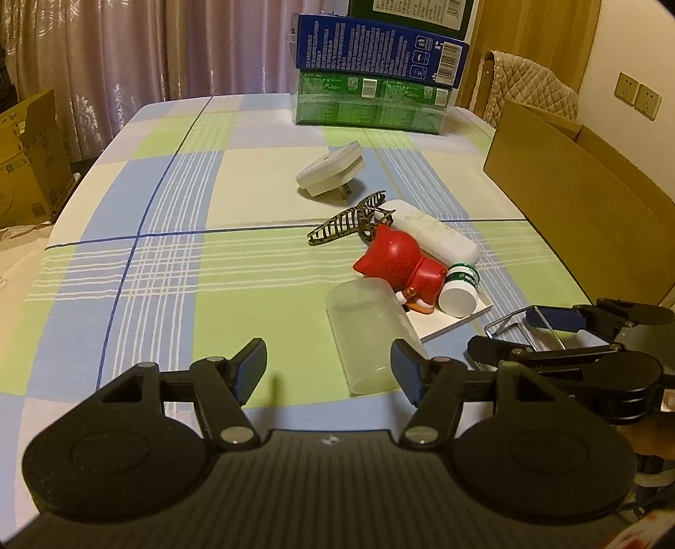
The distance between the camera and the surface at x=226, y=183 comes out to 0.34 meters.
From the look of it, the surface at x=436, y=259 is 0.28 meters from the camera.
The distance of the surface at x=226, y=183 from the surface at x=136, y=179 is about 0.13 meters.
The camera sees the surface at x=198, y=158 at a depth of 0.38 meters.
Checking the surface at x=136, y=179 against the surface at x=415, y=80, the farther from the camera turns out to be the surface at x=415, y=80.
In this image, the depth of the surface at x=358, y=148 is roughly 0.32 meters.
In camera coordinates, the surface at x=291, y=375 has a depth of 0.20 meters.
